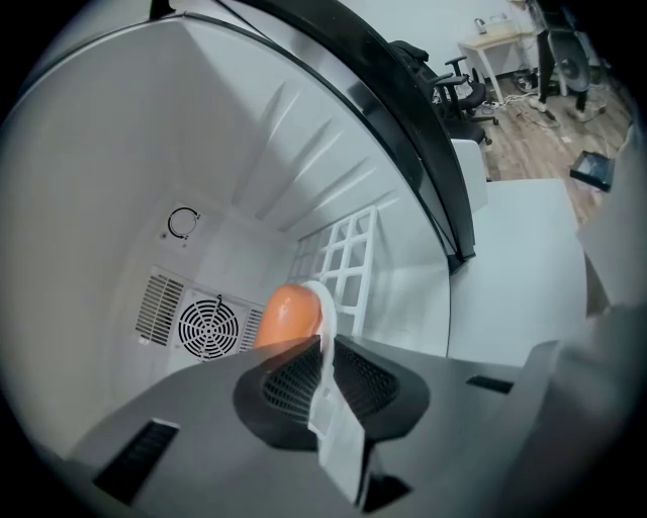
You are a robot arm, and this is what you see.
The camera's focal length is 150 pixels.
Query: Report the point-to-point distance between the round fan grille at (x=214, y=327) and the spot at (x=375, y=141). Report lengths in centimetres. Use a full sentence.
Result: The Euclidean distance from the round fan grille at (x=214, y=327) to the spot at (x=375, y=141) measures 27.4 cm.
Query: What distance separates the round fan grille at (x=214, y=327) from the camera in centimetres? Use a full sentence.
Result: Along the camera's viewing axis, the round fan grille at (x=214, y=327) is 17.1 cm out.
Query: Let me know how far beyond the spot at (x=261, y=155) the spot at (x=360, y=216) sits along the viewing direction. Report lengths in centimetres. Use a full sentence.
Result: The spot at (x=360, y=216) sits deeper in the scene than the spot at (x=261, y=155), by 4.2 cm.
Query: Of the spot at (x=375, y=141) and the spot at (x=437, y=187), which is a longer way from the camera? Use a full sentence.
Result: Between the spot at (x=375, y=141) and the spot at (x=437, y=187), the more distant from the lens is the spot at (x=437, y=187).
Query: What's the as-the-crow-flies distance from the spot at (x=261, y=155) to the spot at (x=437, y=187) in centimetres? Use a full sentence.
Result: The Euclidean distance from the spot at (x=261, y=155) to the spot at (x=437, y=187) measures 17.6 cm.
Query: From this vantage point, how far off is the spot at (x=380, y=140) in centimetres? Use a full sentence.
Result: The spot at (x=380, y=140) lies at roughly 10.4 cm from the camera.
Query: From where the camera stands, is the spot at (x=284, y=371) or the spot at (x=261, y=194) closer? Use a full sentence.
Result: Looking at the spot at (x=284, y=371) and the spot at (x=261, y=194), the camera sits closer to the spot at (x=284, y=371).
